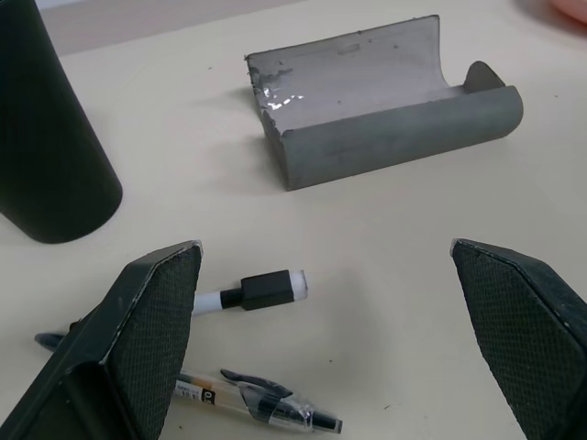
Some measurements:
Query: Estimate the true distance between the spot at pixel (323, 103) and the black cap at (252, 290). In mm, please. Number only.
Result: 174
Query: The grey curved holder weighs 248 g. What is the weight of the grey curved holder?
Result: 248 g
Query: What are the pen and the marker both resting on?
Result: a pale tabletop
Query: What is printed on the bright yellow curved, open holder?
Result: The curved holder is grey, not yellow
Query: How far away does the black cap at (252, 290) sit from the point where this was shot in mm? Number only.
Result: 168
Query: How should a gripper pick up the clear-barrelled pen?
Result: pinch it gently across its barrel
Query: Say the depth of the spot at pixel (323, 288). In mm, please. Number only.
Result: 174
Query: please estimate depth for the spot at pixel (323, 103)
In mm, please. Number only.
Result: 281
